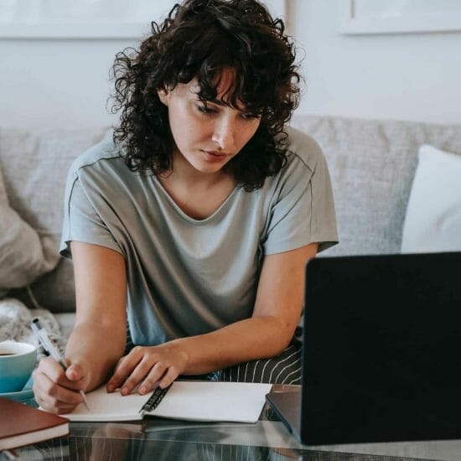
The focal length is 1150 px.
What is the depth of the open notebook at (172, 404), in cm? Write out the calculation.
Endpoints: (86, 400), (266, 401)
Real span ≈ 24.0 cm
Span in pixels = √((266 - 86)² + (401 - 400)²) = 180 px
Depth = focal length · real span / span in pixels = 1150 · 24.0 / 180 = 153.3 cm
